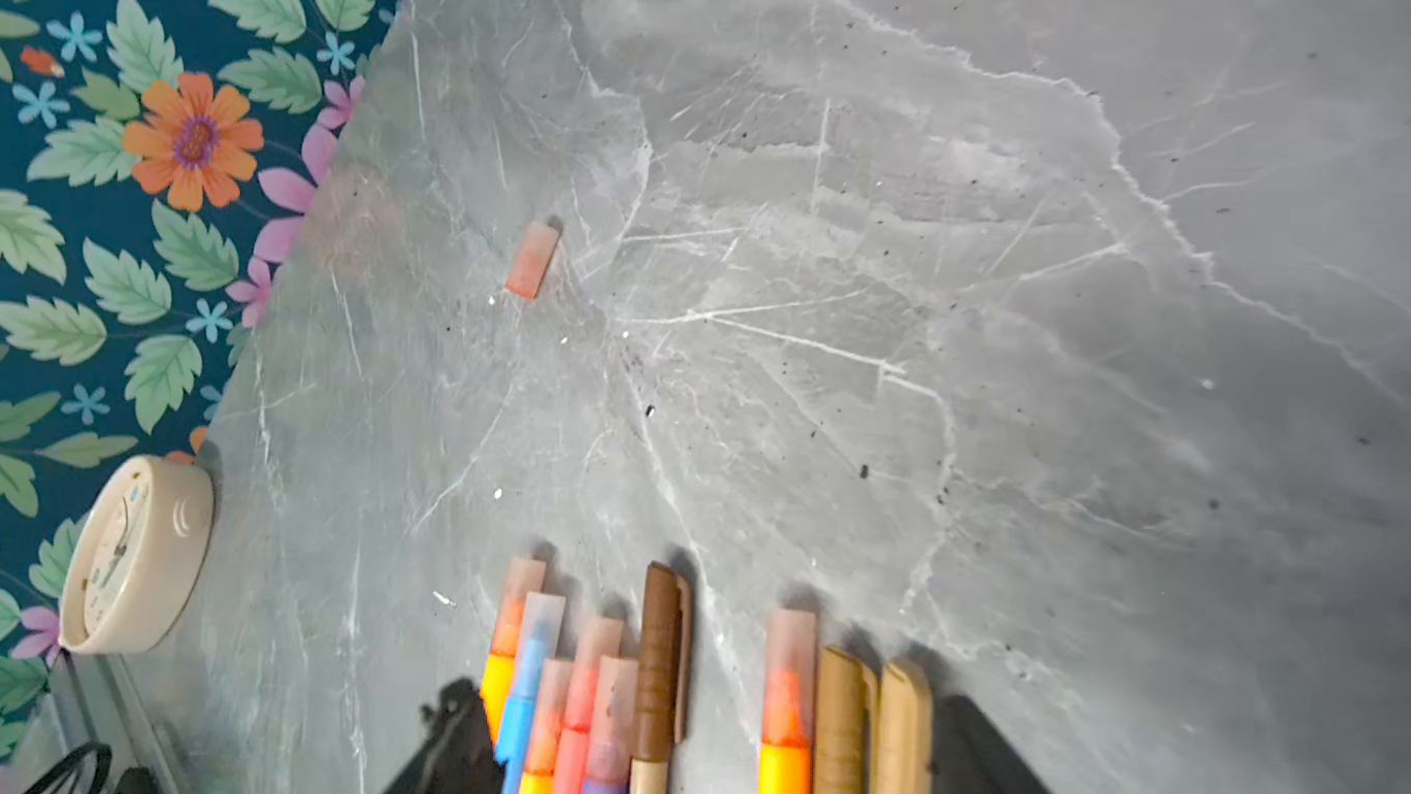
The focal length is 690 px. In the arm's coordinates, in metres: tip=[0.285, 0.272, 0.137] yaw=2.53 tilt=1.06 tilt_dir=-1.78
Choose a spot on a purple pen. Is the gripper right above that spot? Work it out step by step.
Purple pen: pixel (610, 757)
Where the gripper would land: (964, 731)
Offset right in the picture ≈ -0.116 m
Offset up in the picture ≈ -0.008 m
Picture right, in the arm's axes = (cos(yaw), sin(yaw)) = (cos(2.53), sin(2.53)) = (-0.819, 0.574)
Picture up, in the arm's axes = (-sin(yaw), cos(yaw)) = (-0.574, -0.819)
Move = offset right × picture right + offset up × picture up = -0.116 × (-0.819, 0.574) + (-0.008) × (-0.574, -0.819) = (0.100, -0.060) m
New position = tip + move = (0.285, 0.272) + (0.100, -0.060) = (0.385, 0.212) m
Distance to move = √(0.100² + (-0.060)²) = 0.117 m
Lined up (within 0.02 m)? 0.117 ≥ 0.02, so no
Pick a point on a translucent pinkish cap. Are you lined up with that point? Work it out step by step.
Translucent pinkish cap: pixel (602, 632)
Where the gripper would land: (964, 731)
Offset right in the picture ≈ -0.124 m
Offset up in the picture ≈ 0.029 m
Picture right, in the arm's axes = (cos(yaw), sin(yaw)) = (cos(2.53), sin(2.53)) = (-0.819, 0.574)
Picture up, in the arm's axes = (-sin(yaw), cos(yaw)) = (-0.574, -0.819)
Move = offset right × picture right + offset up × picture up = -0.124 × (-0.819, 0.574) + 0.029 × (-0.574, -0.819) = (0.085, -0.095) m
New position = tip + move = (0.285, 0.272) + (0.085, -0.095) = (0.370, 0.177) m
Distance to move = √(0.085² + (-0.095)²) = 0.127 m
Lined up (within 0.02 m)? 0.127 ≥ 0.02, so no
